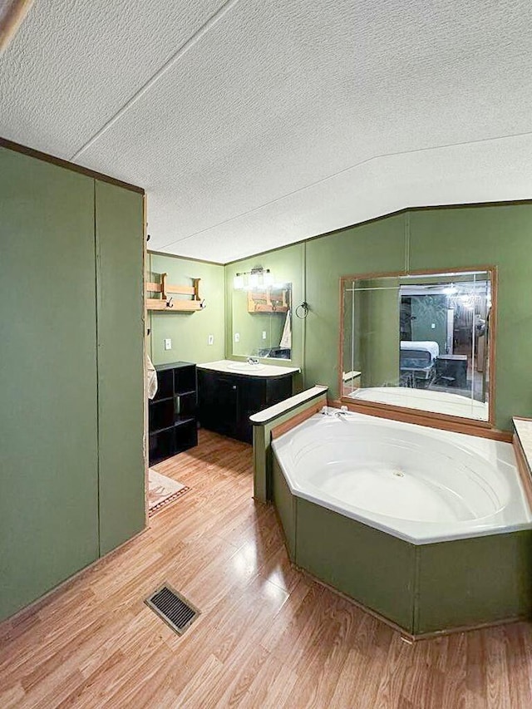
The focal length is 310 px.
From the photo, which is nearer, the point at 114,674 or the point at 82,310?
the point at 114,674

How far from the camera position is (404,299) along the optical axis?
2.94 m

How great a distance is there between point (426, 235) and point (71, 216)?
2712 millimetres

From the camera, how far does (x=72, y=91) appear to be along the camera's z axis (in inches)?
46.8

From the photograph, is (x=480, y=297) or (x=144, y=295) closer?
(x=144, y=295)

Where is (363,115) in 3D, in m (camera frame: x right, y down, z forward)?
(0.47, -1.15, 1.49)

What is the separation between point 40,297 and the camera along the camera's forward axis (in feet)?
5.17

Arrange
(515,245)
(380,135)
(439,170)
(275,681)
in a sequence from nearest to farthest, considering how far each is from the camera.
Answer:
(275,681), (380,135), (439,170), (515,245)

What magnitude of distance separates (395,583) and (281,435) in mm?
1293

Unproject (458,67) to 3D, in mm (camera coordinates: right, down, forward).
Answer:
(741, -1104, 1182)

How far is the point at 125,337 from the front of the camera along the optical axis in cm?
200

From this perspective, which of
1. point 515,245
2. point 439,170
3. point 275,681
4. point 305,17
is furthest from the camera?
point 515,245

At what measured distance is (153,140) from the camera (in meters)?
1.54

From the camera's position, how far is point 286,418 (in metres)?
2.70

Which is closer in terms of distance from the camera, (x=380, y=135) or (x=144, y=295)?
(x=380, y=135)

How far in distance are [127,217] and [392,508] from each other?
2.76 meters

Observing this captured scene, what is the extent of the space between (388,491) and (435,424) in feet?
2.55

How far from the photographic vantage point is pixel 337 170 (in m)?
2.00

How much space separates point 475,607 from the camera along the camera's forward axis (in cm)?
151

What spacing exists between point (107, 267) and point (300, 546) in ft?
6.74

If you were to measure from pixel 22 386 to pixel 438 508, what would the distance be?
2.78 m

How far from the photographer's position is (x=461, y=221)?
2.56 meters

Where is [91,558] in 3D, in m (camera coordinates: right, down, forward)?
(-1.06, 1.24, 1.86)
